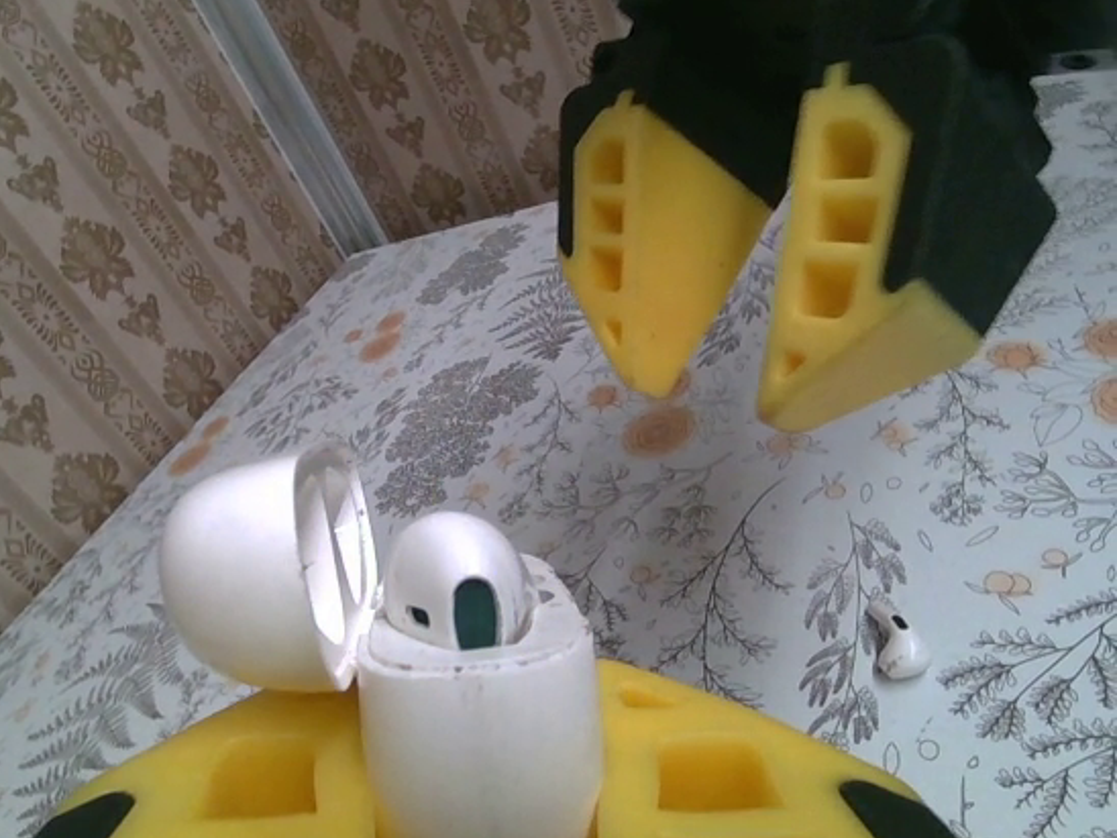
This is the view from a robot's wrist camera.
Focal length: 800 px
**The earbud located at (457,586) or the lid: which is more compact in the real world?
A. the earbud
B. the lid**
A

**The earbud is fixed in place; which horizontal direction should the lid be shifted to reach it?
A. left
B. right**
B

